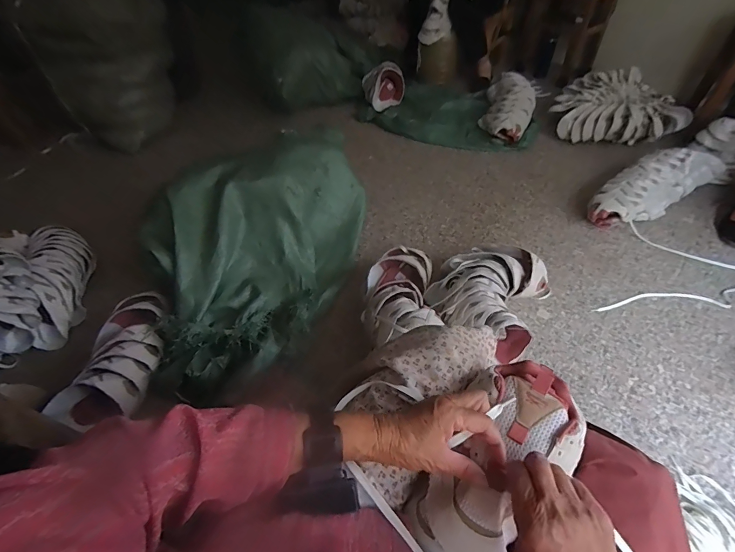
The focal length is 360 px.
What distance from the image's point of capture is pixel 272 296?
101.3 centimetres

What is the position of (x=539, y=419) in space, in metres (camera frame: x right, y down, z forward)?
(0.181, 0.152, 0.378)

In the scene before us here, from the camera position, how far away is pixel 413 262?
1003 millimetres

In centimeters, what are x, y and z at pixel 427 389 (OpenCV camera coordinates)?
(7.2, 13.8, 43.7)

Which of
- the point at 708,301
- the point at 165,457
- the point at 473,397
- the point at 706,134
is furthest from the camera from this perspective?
the point at 706,134

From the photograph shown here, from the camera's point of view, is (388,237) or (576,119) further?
(576,119)

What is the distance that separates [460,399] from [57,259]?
123.6 centimetres

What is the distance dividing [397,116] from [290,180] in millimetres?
890

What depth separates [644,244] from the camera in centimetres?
115.6

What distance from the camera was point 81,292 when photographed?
1.109m

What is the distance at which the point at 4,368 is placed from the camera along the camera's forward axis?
102.5cm

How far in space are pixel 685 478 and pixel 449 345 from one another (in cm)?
67.1

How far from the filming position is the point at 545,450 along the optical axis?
0.362 metres

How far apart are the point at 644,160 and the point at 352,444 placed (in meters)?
1.447

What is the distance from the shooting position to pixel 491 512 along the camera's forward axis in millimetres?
344

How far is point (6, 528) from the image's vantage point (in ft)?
0.649

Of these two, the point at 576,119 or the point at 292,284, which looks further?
the point at 576,119

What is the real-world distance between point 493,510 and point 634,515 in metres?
0.142

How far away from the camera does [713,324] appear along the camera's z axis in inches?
37.61

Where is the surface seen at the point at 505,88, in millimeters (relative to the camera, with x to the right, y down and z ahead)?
(642, -868, 1666)

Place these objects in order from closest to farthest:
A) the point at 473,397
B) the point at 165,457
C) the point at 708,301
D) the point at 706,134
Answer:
1. the point at 165,457
2. the point at 473,397
3. the point at 708,301
4. the point at 706,134

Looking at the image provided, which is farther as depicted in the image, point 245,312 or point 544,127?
point 544,127

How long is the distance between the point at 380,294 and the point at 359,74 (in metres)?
1.500
